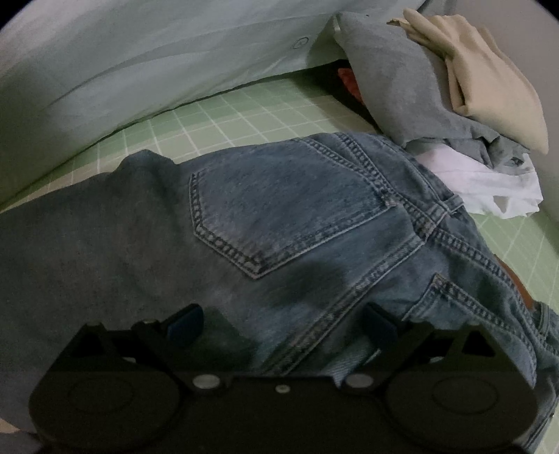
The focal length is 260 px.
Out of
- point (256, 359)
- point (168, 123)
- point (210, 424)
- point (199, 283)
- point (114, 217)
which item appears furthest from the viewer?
point (168, 123)

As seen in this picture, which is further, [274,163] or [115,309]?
[274,163]

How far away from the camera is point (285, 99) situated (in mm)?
343

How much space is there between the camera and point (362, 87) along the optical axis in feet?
0.834

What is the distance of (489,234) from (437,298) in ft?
0.485

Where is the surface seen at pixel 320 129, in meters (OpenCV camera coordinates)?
(0.043, -0.138, 0.298)

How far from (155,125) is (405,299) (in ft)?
1.086

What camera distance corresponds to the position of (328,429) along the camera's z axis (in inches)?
1.59

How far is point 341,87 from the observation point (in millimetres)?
379

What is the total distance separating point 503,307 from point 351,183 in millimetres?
152

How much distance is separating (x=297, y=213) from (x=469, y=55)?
26.7 centimetres

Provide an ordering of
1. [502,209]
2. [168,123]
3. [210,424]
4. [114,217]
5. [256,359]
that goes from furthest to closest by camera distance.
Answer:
[168,123] > [502,209] > [114,217] > [256,359] > [210,424]

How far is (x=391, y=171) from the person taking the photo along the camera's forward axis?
209 mm

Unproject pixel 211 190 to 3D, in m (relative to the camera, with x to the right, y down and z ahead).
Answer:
(-0.058, -0.039, 0.197)

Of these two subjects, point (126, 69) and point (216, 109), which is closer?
point (126, 69)

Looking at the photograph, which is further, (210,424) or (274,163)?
(274,163)

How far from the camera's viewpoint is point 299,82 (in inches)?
15.44

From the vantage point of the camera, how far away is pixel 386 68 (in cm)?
22.6

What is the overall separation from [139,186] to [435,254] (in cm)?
24.7

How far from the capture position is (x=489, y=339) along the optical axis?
0.063 meters

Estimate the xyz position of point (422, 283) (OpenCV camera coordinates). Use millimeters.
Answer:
(97, 30, 164)

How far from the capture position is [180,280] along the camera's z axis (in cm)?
15.7

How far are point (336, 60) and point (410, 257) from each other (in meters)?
0.358
